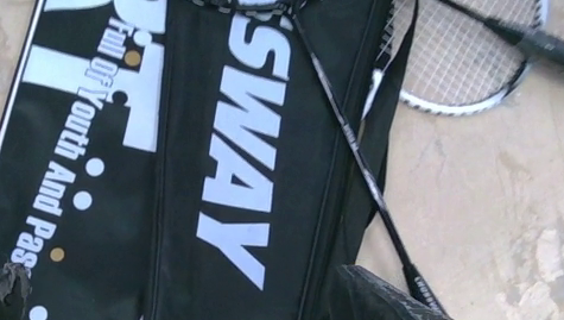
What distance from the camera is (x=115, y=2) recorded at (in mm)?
375

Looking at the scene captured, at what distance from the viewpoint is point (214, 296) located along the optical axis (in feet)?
1.029

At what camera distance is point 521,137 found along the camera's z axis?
465mm

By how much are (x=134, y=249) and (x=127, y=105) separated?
0.333 feet

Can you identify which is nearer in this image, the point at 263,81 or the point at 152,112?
the point at 152,112

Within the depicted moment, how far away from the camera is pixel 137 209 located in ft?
1.081

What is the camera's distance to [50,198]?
0.316 meters

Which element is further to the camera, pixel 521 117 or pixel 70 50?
pixel 521 117

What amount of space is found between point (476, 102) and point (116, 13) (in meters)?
0.303

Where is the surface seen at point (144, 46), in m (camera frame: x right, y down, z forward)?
(-0.102, -0.083, 0.370)

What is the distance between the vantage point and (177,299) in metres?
0.305

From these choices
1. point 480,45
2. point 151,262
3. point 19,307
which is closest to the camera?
point 19,307

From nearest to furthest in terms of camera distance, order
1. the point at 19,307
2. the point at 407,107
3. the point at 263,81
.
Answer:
the point at 19,307, the point at 263,81, the point at 407,107

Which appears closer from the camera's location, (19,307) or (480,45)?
(19,307)

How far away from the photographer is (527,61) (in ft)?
1.600

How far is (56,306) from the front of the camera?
294 millimetres

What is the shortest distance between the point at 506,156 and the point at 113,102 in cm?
32.3

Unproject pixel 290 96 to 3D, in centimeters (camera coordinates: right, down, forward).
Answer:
(0.4, -4.6, 38.6)

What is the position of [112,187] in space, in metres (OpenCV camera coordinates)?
(-0.114, 0.018, 0.330)

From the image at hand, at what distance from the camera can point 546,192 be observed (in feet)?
1.491

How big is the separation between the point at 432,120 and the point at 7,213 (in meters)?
0.334

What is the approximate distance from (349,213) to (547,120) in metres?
0.226

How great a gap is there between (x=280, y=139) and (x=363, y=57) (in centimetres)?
9.9
